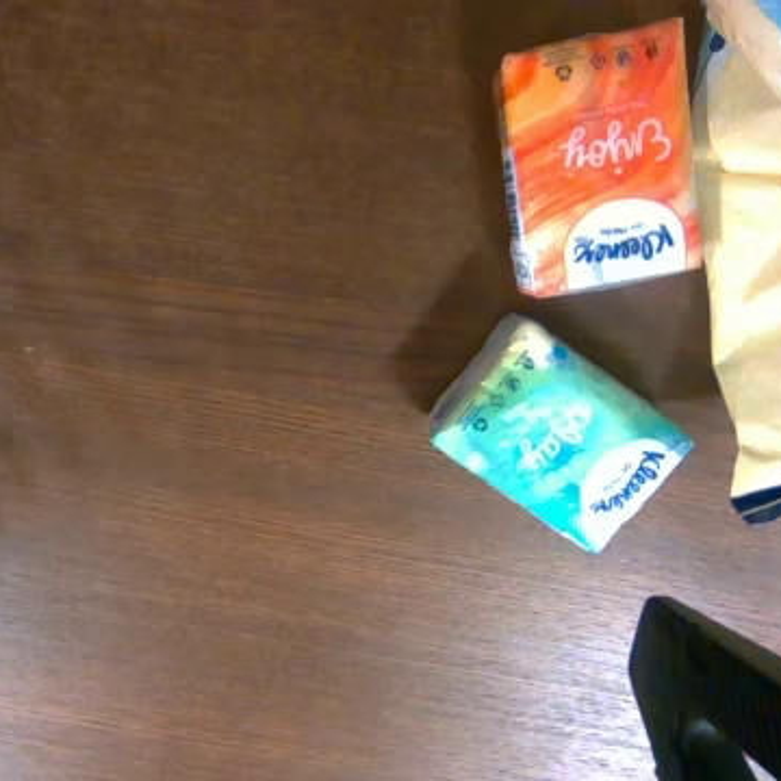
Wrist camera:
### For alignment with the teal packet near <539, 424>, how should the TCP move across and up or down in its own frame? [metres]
right 0.082 m, down 0.041 m

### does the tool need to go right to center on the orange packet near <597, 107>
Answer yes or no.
yes

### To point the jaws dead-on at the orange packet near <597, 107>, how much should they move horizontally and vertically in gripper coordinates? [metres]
right 0.092 m, up 0.057 m

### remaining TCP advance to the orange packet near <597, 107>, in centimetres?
15.6 cm

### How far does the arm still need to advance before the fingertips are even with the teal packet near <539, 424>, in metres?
0.136 m

